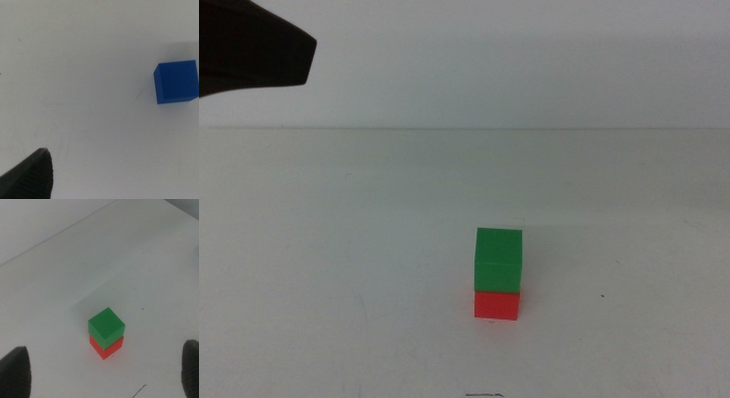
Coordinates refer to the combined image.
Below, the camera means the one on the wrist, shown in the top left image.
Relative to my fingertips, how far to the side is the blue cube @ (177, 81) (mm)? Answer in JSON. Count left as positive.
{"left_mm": -72}
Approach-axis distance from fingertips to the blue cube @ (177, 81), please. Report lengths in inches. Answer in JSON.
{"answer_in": 8.3}
